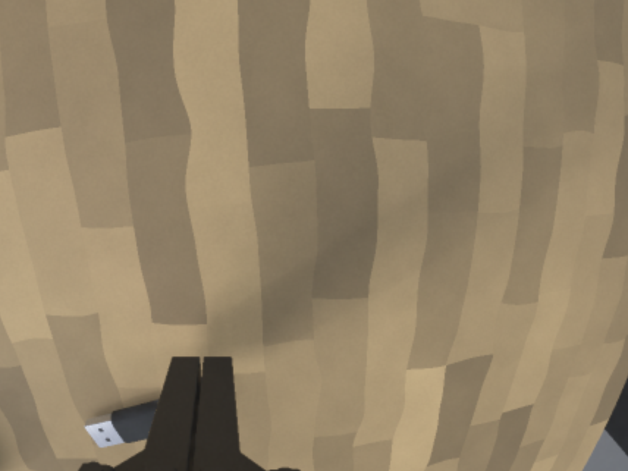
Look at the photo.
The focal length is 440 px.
Weighing point (389, 302) against point (55, 295) for camera distance, the nearer is point (55, 295).
In the real scene, the USB stick near (122, 424) and point (414, 352) are separated by 10.7 cm, point to point.
The distance of point (389, 302) from point (627, 74) is about 13.0 cm.
